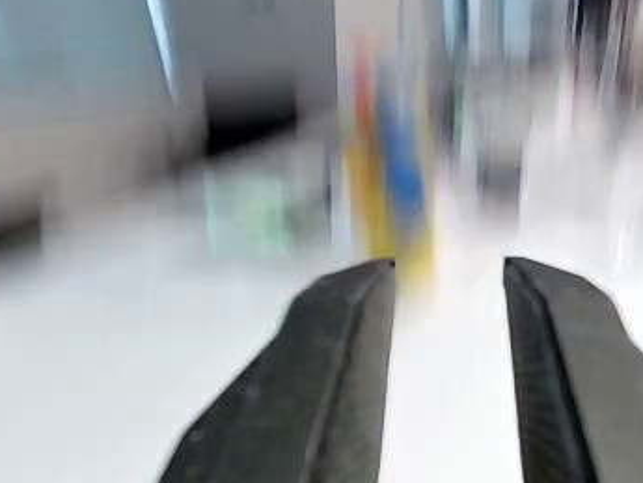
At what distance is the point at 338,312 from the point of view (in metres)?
0.076

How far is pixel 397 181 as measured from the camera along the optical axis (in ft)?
1.633

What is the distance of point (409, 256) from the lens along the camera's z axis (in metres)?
0.530

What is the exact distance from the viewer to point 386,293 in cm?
9.0

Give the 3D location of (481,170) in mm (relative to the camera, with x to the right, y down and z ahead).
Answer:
(225, -101, 774)

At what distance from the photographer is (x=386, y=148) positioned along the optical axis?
49.1cm

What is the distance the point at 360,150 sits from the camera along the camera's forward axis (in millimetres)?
511

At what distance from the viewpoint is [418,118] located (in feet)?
1.572

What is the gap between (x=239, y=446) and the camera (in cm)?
6.2

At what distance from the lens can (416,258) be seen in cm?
53.4

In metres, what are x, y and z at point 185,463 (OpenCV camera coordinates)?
(-0.014, 0.023, 0.063)
